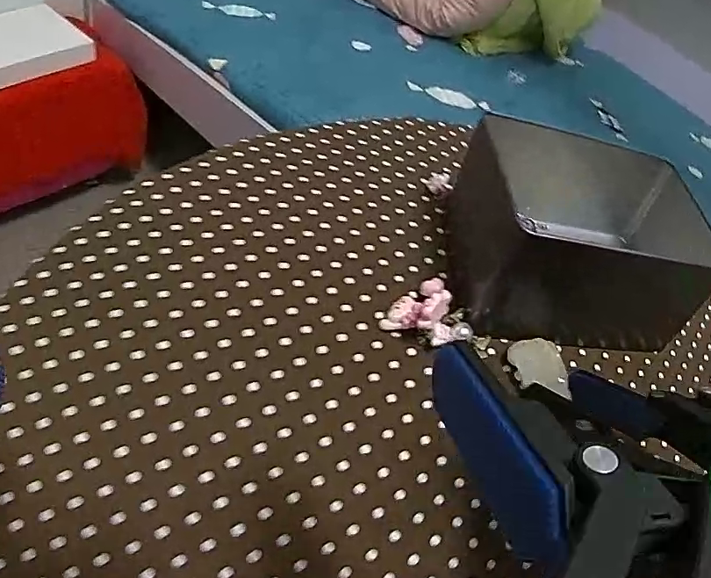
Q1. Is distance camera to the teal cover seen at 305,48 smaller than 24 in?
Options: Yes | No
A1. No

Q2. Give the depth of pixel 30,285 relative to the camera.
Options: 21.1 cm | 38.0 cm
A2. 21.1 cm

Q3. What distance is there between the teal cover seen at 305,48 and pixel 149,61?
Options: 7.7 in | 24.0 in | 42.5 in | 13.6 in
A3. 13.6 in

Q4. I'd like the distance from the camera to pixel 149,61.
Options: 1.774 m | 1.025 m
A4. 1.025 m

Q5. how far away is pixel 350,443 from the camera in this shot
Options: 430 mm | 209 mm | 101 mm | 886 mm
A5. 209 mm

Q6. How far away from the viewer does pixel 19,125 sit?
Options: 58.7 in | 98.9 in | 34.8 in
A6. 34.8 in

